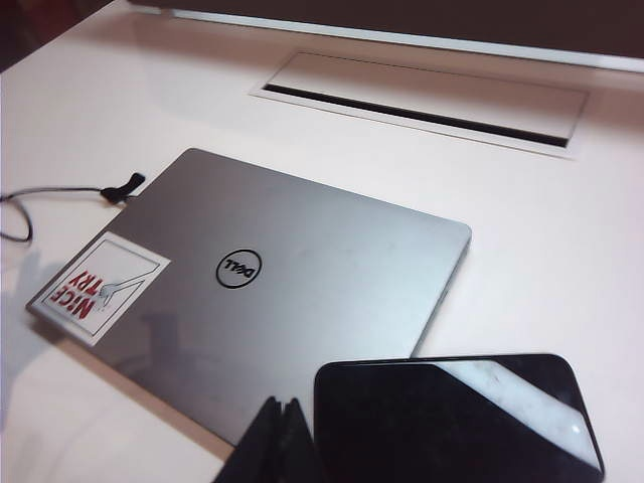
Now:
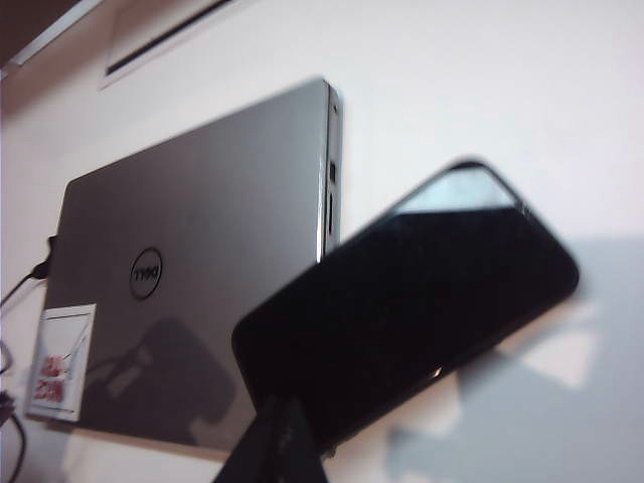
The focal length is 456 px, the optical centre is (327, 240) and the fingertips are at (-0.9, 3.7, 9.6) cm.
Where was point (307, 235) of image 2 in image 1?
[404, 335]
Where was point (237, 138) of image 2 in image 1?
[375, 222]
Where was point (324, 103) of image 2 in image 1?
[462, 246]
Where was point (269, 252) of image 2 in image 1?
[364, 326]
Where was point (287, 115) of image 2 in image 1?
[428, 233]
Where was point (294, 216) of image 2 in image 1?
[400, 313]
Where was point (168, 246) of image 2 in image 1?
[271, 261]
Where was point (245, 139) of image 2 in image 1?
[381, 227]
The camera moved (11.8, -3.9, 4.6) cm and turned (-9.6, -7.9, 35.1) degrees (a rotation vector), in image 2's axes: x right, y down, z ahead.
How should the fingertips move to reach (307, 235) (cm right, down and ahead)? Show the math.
Same point in image 1: (404, 335)
Lens distortion: small
With the camera's turn undone = (404, 335) rotated by (9.6, 7.9, -35.1) degrees = (485, 182)
Shift in x = 485 - 307 = 178 px
Pixels from centre = 485 - 327 = 158 px
Depth = (focal length * move right - pixels from centre * move ahead) / shift = (456 * 11.8 - 158 * 4.6) / 178 = (5380.8 - 726.8) / 178 = 4654 / 178 = 26.1 cm
Right of the camera = (x - centre x) * depth / focal length = (307 - 327) * 26.1 / 456 = -1.1 cm
Down from the camera = (y - centre y) * depth / focal length = (235 - 240) * 26.1 / 456 = -0.3 cm
Offset = (right, down, depth) - fingertips = (-1.1, -0.3, 26.1) - (-0.9, 3.7, 9.6) = (-0.2, -4.0, 16.5) cm
Between the fingers? no
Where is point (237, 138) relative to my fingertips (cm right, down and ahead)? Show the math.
Same point in image 1: (375, 222)
Lens distortion: small
With the camera's turn undone = (375, 222) rotated by (9.6, 7.9, -35.1) degrees = (394, 103)
Shift in x = 394 - 237 = 157 px
Pixels from centre = 394 - 327 = 67 px
Depth = (focal length * move right - pixels from centre * move ahead) / shift = (456 * 11.8 - 67 * 4.6) / 157 = (5380.8 - 308.2) / 157 = 5072.6 / 157 = 32.3 cm
Right of the camera = (x - centre x) * depth / focal length = (237 - 327) * 32.3 / 456 = -6.4 cm
Down from the camera = (y - centre y) * depth / focal length = (138 - 240) * 32.3 / 456 = -7.2 cm
Offset = (right, down, depth) - fingertips = (-6.4, -7.2, 32.3) - (-0.9, 3.7, 9.6) = (-5.5, -10.9, 22.7) cm
Between the fingers? no
